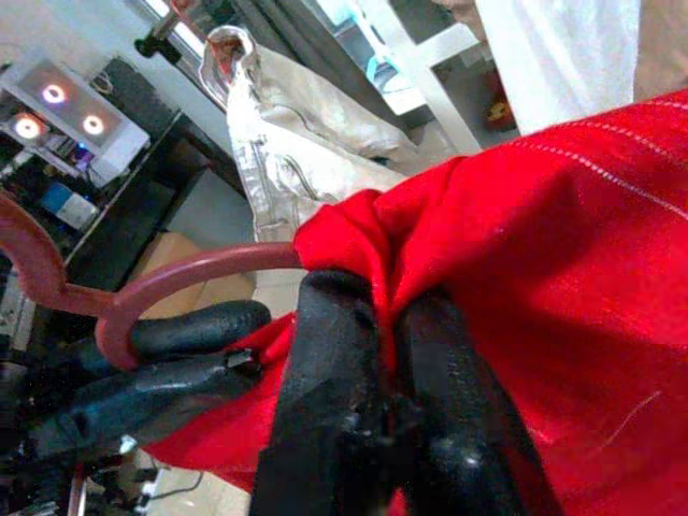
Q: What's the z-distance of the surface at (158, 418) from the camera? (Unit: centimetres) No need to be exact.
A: 12 cm.
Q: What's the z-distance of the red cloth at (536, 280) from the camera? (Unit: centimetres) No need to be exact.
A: 9 cm.
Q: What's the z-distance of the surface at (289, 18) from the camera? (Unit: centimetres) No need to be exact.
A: 121 cm.
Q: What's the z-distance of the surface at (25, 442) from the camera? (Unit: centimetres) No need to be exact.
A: 12 cm.
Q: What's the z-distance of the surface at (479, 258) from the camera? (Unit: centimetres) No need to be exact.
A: 8 cm.
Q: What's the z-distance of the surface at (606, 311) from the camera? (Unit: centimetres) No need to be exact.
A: 9 cm.
